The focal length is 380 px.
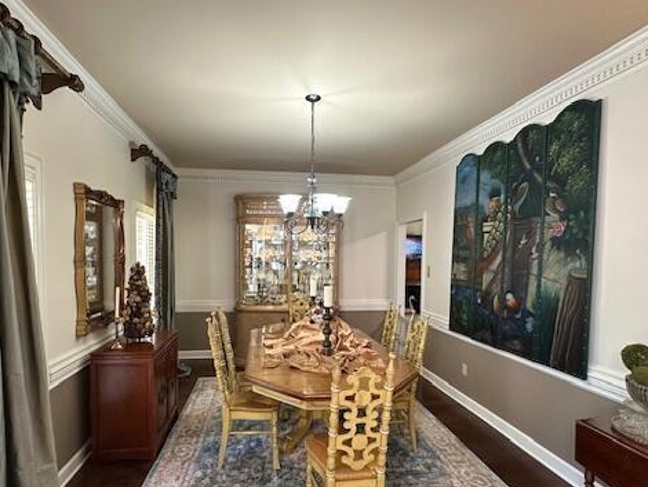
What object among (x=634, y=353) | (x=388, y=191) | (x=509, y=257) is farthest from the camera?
(x=388, y=191)

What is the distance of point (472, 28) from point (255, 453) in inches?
124

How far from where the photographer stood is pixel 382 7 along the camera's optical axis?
198 cm

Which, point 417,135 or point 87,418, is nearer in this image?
point 87,418

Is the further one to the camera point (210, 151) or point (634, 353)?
point (210, 151)

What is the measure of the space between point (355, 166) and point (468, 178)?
67.4 inches

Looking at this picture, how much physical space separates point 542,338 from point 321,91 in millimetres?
2475

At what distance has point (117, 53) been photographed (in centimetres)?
237

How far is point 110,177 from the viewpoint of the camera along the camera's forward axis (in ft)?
10.7

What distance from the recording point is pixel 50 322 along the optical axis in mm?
2286

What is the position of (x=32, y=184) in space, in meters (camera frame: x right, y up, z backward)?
(-1.70, 0.34, -2.15)

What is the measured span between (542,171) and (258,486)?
3.06m

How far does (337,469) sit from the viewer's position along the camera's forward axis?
6.22 ft

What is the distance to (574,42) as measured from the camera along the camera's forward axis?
7.85 ft

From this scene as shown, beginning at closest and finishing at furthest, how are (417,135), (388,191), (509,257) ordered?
(509,257) → (417,135) → (388,191)

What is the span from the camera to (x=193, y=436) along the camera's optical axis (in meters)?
3.06

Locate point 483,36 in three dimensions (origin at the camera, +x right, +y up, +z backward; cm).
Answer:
(88, 114, -228)

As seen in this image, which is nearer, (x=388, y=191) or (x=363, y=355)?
(x=363, y=355)

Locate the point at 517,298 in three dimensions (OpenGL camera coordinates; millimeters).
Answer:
(1574, -467, -3198)

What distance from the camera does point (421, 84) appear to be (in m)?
2.88

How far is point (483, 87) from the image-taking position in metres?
2.98

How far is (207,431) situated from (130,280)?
57.6 inches

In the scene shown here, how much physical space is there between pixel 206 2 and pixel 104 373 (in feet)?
8.08
